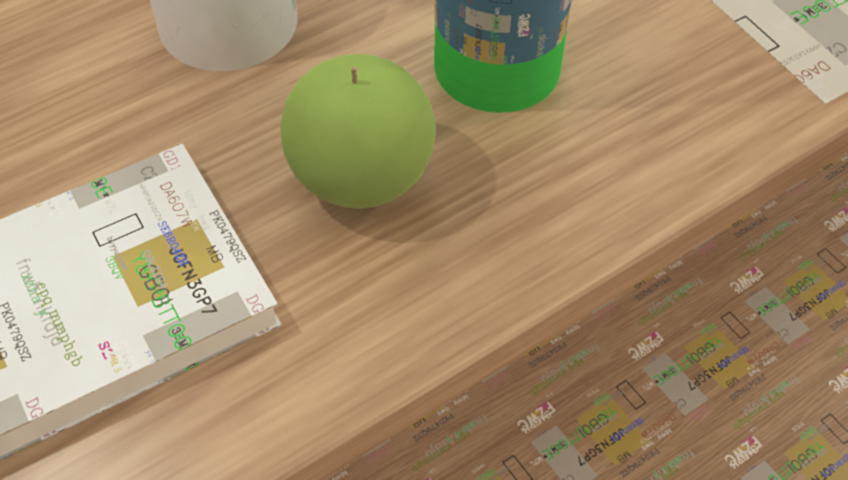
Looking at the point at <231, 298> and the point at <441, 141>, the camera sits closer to the point at <231, 298>.
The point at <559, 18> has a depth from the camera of 595 mm.
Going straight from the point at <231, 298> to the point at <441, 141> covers 159 mm.
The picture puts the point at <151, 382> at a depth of 535 mm.
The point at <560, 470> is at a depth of 1176 mm.
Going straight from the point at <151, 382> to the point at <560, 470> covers 722 mm.
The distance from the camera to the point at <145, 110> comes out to 637 mm.
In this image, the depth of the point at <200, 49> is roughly 642 mm.
